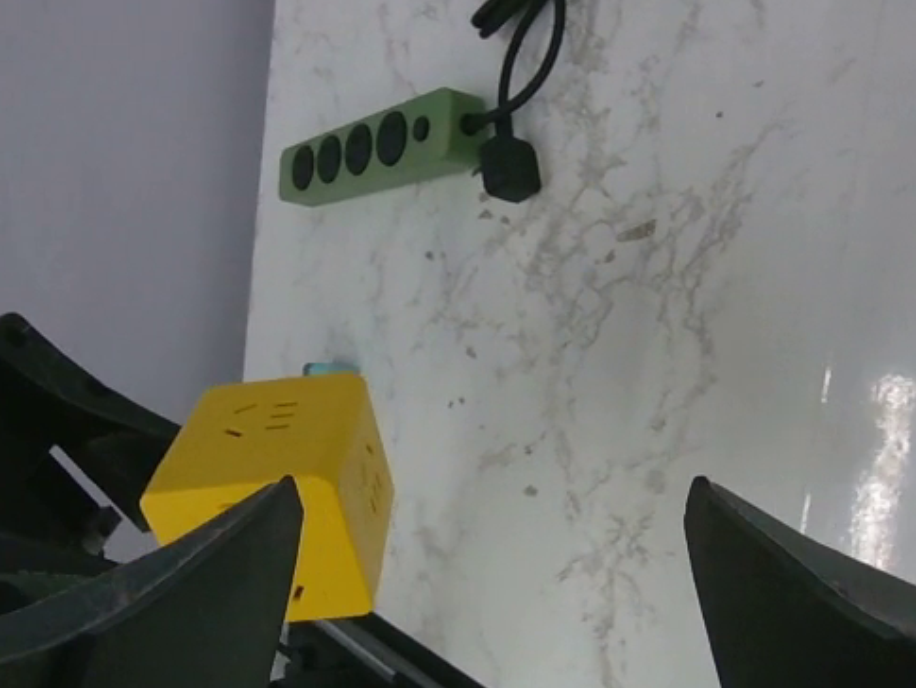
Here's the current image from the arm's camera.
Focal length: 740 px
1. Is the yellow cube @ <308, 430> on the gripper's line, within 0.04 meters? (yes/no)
no
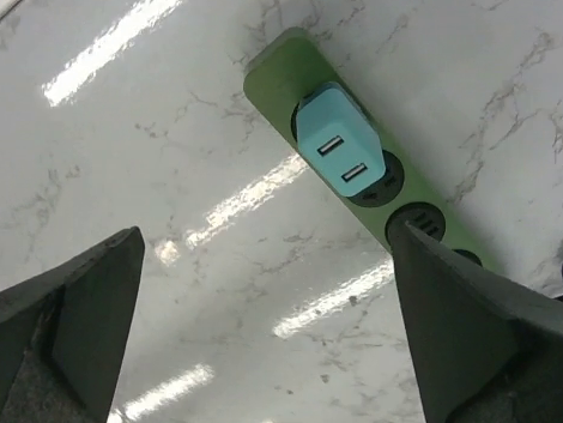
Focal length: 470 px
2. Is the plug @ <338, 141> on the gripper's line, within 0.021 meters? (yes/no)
no
